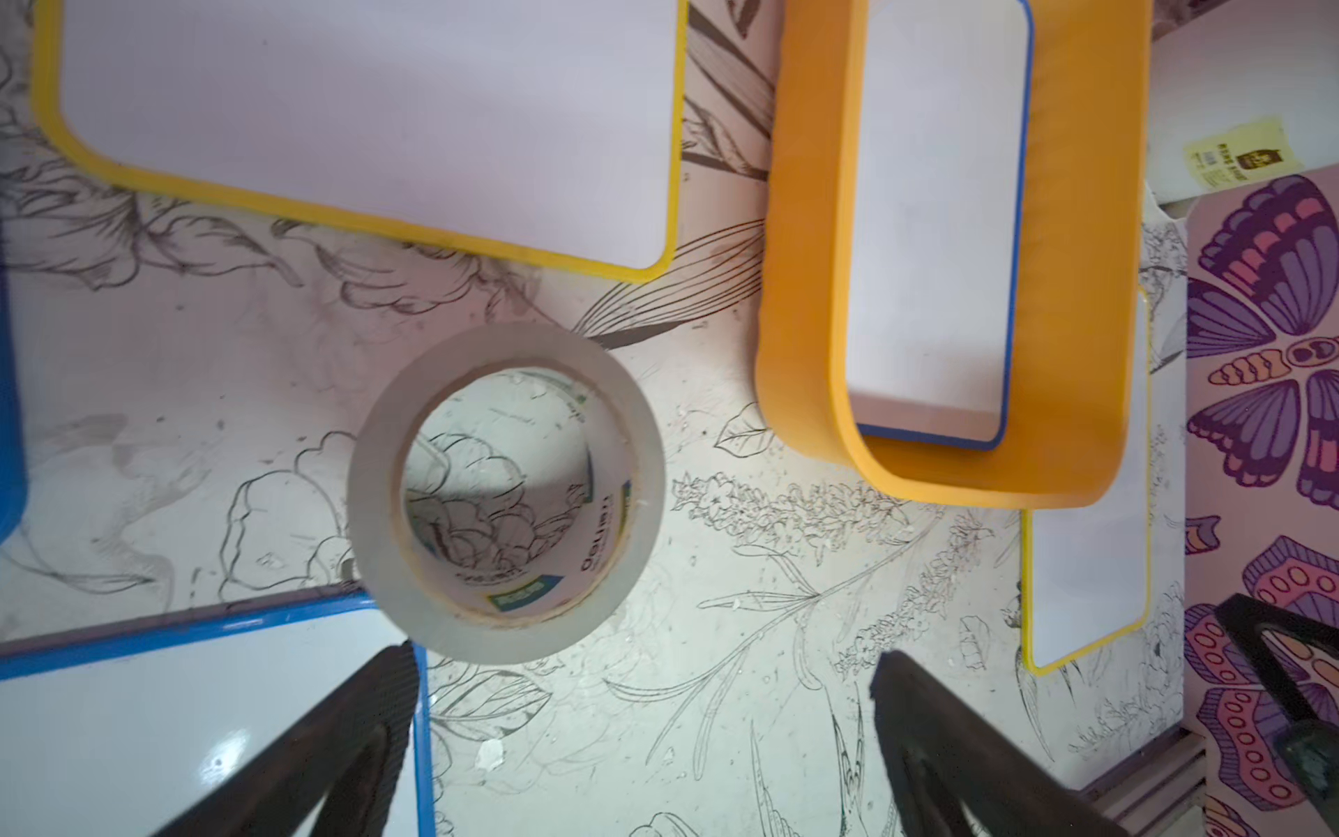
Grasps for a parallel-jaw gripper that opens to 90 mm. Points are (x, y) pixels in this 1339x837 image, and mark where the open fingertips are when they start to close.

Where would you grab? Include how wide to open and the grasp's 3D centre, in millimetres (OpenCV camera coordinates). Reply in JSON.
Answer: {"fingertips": [[385, 628], [467, 532]], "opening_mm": 39, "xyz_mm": [-78, 57, 168]}

